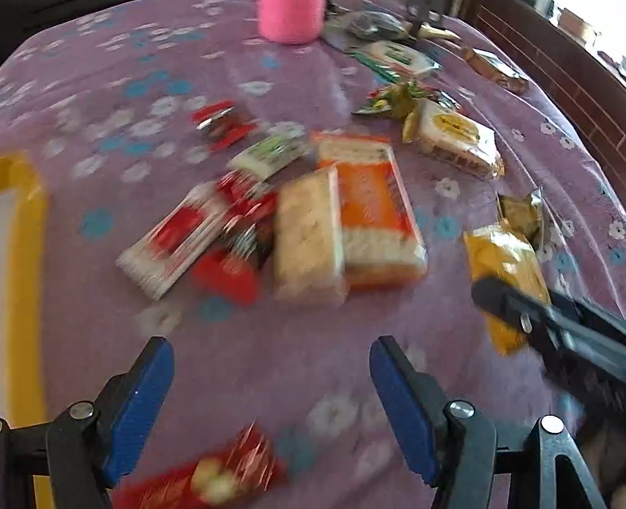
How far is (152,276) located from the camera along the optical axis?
18.0 centimetres

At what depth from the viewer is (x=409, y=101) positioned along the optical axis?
0.906ft

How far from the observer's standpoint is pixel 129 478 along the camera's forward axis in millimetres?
125

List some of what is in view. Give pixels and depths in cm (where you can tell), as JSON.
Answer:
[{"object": "yellow-rimmed white box", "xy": [29, 244], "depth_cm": 15.4}, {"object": "orange cracker pack", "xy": [371, 211], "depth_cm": 21.1}, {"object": "brick wall", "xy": [609, 111]}, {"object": "pale cracker pack", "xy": [308, 233], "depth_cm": 19.5}, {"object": "red snack bar", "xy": [200, 487], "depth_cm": 12.4}]

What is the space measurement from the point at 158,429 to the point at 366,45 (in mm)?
431

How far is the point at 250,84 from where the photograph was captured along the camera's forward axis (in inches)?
11.39

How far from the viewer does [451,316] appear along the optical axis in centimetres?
20.3

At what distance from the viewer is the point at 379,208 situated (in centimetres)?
21.3

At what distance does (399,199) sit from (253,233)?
9.9 centimetres

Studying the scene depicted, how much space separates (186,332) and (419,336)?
0.135m

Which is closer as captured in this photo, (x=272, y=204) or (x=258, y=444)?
(x=258, y=444)

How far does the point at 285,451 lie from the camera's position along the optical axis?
0.488 feet

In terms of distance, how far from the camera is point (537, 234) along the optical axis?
0.759 feet

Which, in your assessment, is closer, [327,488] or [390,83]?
[327,488]

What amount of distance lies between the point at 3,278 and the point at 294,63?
339 mm

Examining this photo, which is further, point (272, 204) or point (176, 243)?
point (272, 204)

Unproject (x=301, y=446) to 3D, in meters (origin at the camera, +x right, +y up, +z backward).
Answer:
(-0.004, -0.096, -0.152)

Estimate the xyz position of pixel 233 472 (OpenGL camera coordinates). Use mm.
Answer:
(-34, -101, -131)
